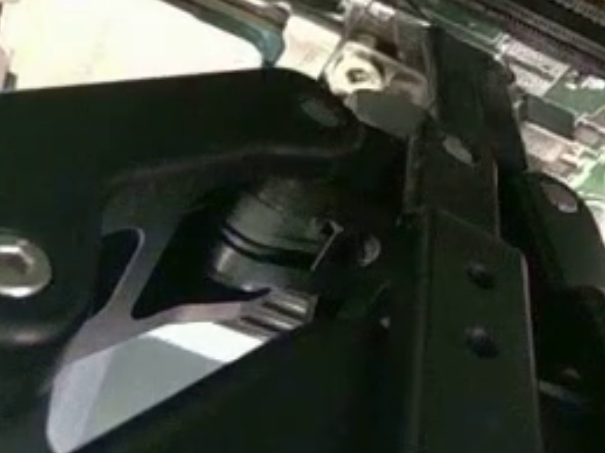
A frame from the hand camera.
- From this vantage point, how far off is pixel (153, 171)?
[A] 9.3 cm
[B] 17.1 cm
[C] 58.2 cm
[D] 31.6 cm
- A
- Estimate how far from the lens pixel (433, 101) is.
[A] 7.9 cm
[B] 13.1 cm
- B
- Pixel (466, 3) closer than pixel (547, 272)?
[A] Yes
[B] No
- B
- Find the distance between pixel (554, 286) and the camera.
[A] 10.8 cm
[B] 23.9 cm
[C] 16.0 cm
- A
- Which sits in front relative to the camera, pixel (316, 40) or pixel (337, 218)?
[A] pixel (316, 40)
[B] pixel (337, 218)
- B
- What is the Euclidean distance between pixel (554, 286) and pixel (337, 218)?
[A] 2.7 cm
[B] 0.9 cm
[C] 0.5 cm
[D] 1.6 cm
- A
